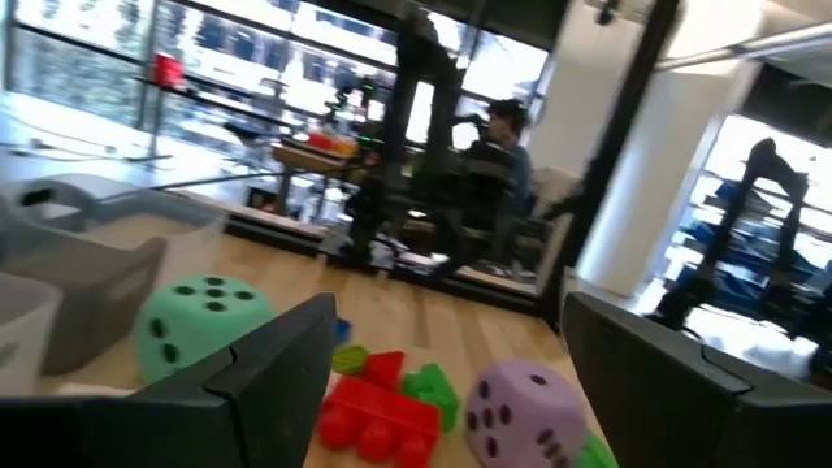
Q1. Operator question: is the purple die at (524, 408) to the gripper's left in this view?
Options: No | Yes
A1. No

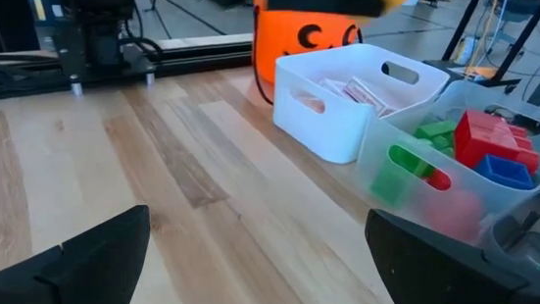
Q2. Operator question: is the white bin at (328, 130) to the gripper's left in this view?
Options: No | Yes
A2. No

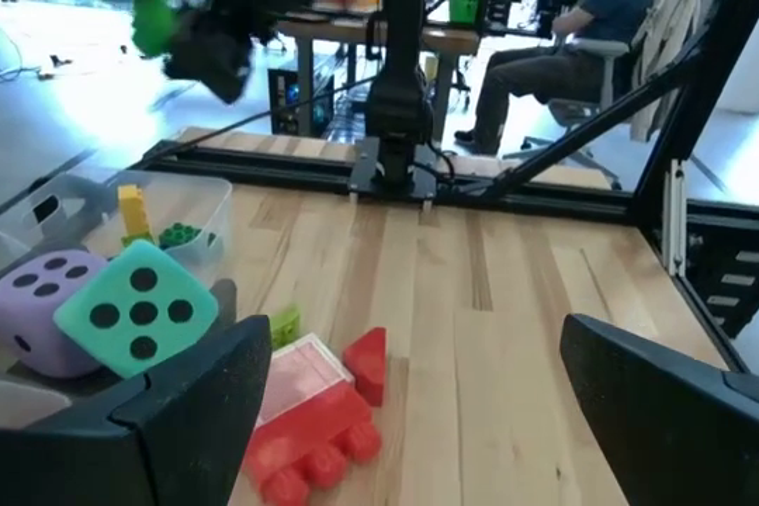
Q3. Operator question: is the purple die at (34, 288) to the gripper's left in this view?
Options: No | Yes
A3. Yes

